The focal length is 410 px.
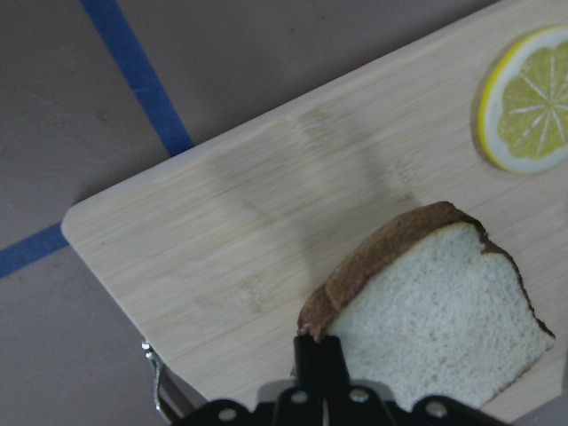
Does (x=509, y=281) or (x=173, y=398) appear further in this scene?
(x=173, y=398)

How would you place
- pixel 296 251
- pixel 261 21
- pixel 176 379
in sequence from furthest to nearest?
1. pixel 176 379
2. pixel 296 251
3. pixel 261 21

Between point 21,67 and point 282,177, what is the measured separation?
92mm

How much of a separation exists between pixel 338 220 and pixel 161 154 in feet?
0.239

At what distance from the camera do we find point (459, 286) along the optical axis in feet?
0.502

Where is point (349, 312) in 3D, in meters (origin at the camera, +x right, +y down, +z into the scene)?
(0.023, 0.036, 0.148)

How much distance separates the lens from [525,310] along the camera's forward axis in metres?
0.165

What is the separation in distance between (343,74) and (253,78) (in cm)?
3.4

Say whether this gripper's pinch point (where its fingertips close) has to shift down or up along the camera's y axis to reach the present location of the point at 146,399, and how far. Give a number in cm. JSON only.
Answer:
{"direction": "down", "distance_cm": 3.2}

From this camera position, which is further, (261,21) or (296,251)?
(296,251)

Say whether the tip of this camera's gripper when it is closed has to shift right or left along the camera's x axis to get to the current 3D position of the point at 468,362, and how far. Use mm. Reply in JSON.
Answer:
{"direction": "right", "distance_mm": 61}

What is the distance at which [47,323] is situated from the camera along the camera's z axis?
169 mm

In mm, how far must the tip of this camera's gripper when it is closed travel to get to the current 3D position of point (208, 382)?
54

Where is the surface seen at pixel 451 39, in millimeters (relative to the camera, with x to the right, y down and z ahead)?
(59, -62, 148)

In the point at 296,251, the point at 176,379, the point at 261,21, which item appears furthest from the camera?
the point at 176,379

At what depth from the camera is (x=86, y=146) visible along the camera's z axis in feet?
0.478

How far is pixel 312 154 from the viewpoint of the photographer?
0.152 metres

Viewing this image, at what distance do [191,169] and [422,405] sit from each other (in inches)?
3.99

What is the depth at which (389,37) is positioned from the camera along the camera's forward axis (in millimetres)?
156

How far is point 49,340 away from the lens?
17.3 centimetres

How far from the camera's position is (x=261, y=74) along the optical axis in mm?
150

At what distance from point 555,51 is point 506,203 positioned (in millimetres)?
64

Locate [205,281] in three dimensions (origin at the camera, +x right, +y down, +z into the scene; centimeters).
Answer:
(-3.2, 2.7, 16.2)

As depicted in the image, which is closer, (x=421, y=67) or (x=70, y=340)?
(x=421, y=67)

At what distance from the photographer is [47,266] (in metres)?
0.160

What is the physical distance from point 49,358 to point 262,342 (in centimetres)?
9.1

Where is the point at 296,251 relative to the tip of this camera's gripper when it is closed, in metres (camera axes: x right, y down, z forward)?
(-0.007, -0.042, 0.006)
